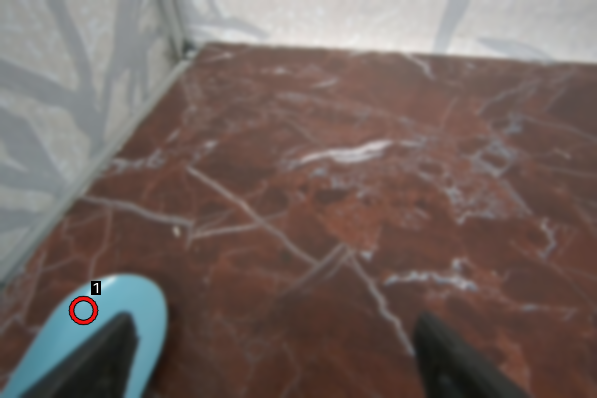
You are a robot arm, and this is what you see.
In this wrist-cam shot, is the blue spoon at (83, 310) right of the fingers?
No
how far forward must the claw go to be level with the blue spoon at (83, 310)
49 millimeters
